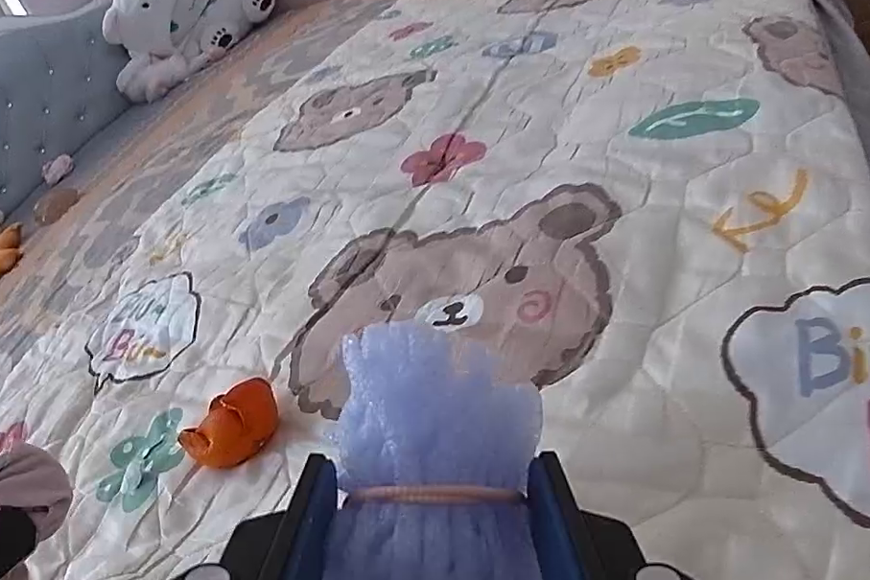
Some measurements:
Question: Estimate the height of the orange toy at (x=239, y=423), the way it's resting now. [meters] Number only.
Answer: 0.029

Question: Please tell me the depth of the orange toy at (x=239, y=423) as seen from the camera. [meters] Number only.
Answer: 0.340

